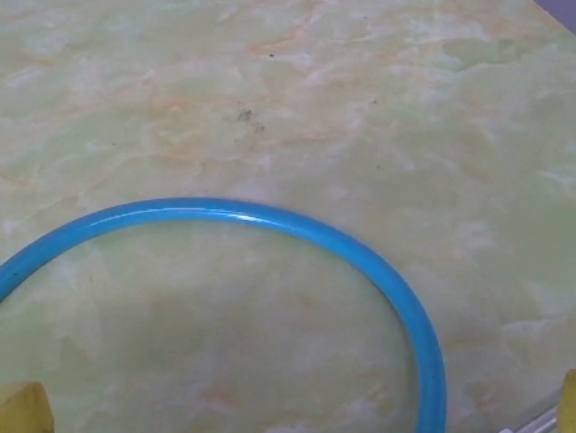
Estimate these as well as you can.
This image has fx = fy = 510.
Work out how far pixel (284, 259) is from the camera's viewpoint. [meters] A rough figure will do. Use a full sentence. In this image, the depth of pixel (284, 259) is roughly 0.19 m.
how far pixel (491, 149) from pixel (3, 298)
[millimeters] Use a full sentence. Pixel (491, 149) and pixel (3, 298) are 204 mm apart.
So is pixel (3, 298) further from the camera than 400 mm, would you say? no
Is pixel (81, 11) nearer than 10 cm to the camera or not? no
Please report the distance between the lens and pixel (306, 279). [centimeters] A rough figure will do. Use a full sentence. Pixel (306, 279) is at a depth of 18 cm.
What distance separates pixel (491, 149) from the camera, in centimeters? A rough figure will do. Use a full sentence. In camera coordinates, pixel (491, 149) has a depth of 22 cm.
